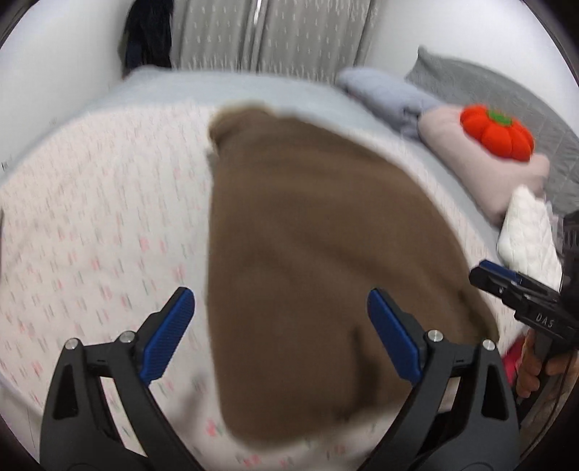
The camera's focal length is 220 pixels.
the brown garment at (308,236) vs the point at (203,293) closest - the brown garment at (308,236)
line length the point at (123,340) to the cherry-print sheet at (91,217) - 25.7 centimetres
